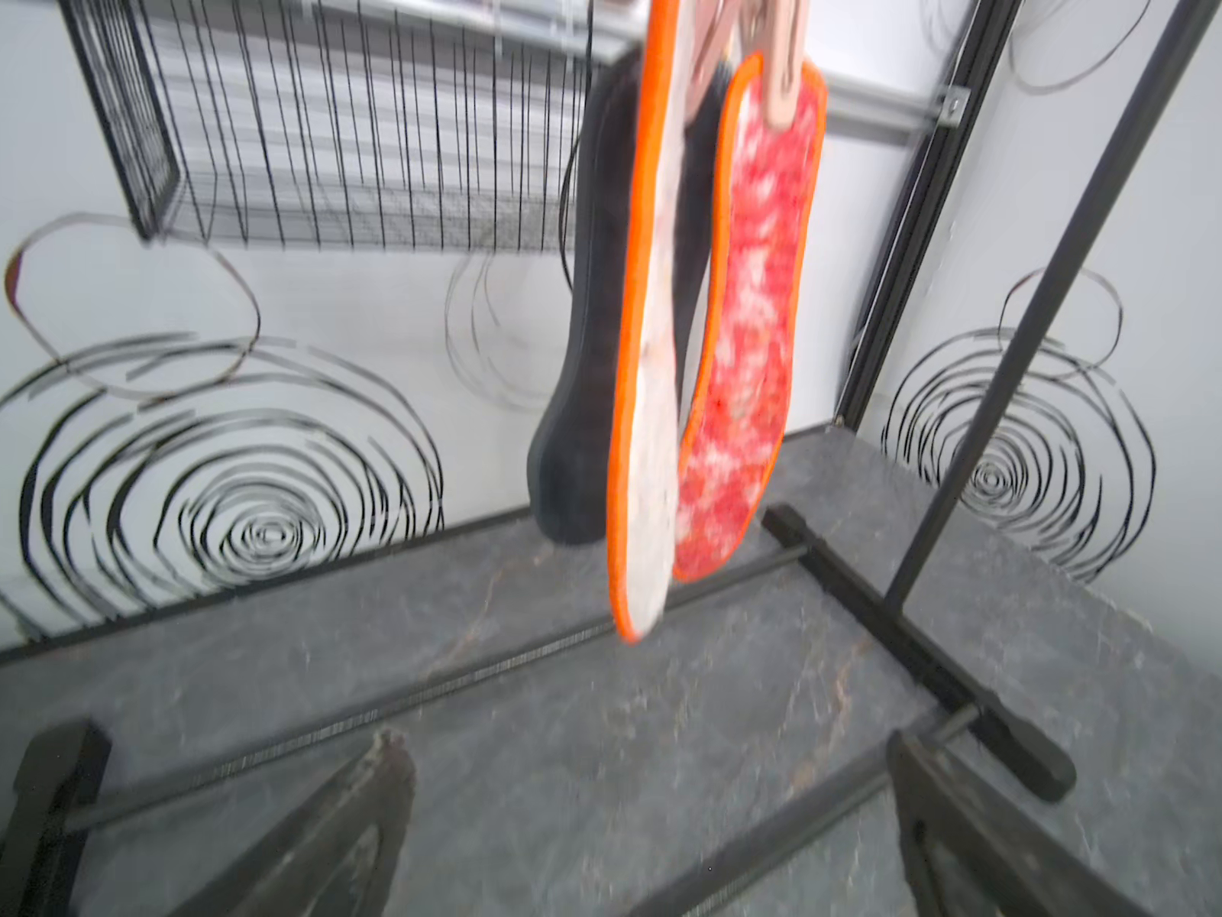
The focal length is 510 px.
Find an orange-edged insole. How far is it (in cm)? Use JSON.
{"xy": [767, 160], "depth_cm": 19.4}
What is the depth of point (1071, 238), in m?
0.293
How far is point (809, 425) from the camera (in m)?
0.815
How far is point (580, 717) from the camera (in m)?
0.377
